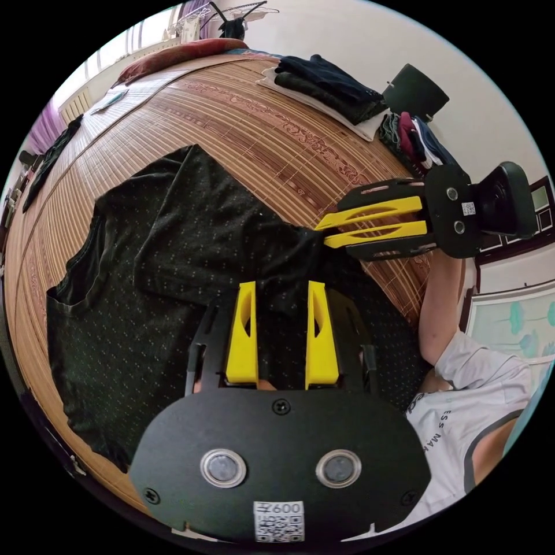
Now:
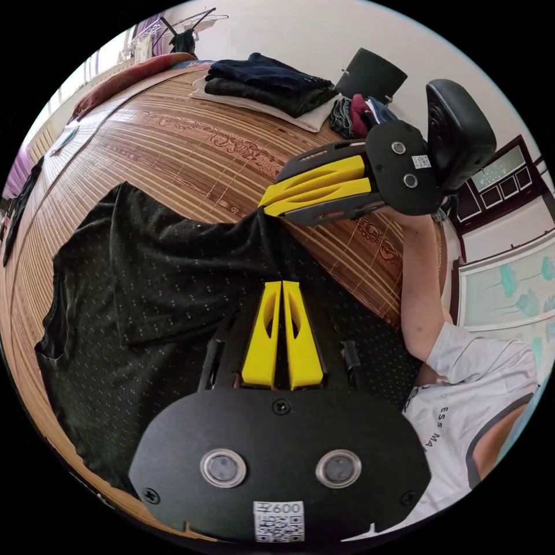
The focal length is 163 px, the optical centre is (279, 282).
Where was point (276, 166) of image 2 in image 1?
[340, 163]
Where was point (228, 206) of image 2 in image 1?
[295, 187]
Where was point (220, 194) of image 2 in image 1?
[290, 175]
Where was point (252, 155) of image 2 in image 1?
[321, 150]
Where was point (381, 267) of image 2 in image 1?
[412, 269]
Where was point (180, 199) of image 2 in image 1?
[251, 171]
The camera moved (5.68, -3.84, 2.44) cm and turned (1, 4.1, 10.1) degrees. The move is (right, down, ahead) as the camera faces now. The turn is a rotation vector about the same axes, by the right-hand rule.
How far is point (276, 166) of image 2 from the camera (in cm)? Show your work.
In image 1: (340, 163)
Lens distortion: too large to triangulate
Depth by eye: about 21.7 cm
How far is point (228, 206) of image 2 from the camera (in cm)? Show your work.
In image 1: (295, 187)
Lens distortion: too large to triangulate
Depth by eye: about 21.4 cm
